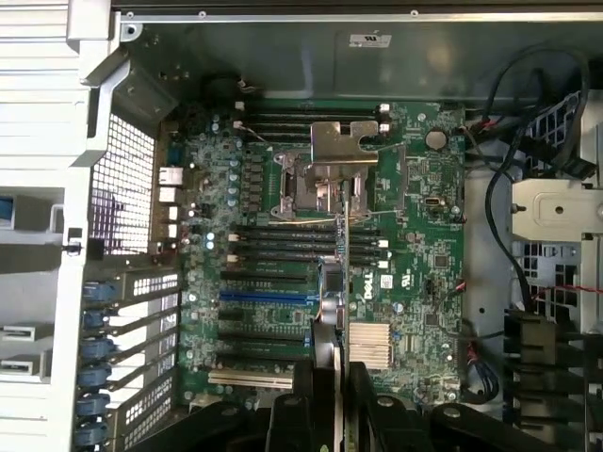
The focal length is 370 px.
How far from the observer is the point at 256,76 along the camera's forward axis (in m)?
0.349

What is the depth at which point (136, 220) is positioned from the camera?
12.77 inches

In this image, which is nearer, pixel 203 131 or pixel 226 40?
pixel 226 40

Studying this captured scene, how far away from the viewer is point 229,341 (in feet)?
1.251

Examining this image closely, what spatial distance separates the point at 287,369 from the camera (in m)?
0.374

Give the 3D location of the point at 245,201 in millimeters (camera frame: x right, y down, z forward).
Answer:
(-58, -31, 388)

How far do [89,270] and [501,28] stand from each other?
0.321 metres

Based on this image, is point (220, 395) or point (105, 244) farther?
point (220, 395)

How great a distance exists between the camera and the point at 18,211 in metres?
0.384

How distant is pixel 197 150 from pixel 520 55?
0.305 metres

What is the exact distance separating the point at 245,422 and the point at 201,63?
12.07 inches

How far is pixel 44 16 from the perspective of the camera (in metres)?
0.444

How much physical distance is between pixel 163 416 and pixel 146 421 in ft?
0.120

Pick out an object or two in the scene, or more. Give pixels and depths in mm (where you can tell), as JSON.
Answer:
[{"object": "gpu", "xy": [338, 320], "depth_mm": 139}, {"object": "CPU socket", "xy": [330, 169]}]

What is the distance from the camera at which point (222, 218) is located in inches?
15.30

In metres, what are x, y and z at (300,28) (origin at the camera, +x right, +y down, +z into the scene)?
(0.000, -0.142, 0.258)

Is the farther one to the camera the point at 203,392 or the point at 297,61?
the point at 203,392

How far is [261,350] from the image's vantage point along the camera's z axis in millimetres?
378
